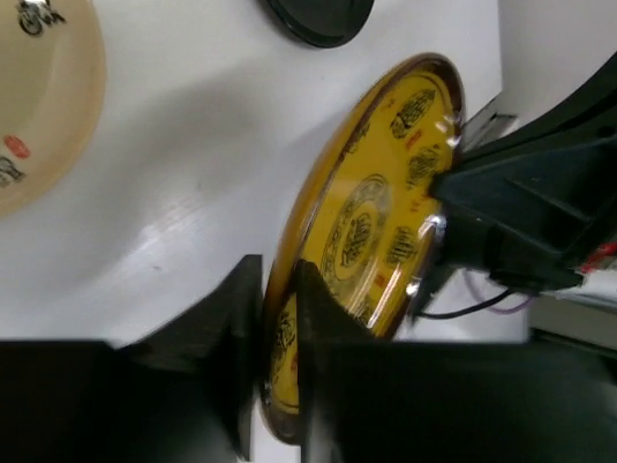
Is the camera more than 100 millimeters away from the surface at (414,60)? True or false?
True.
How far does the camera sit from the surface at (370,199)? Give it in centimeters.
Looks like 18.8 centimeters.
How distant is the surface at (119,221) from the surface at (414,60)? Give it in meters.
Straight line: 0.183 meters.
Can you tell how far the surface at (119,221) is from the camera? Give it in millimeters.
The depth is 253 millimeters.
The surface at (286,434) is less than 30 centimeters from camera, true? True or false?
True.
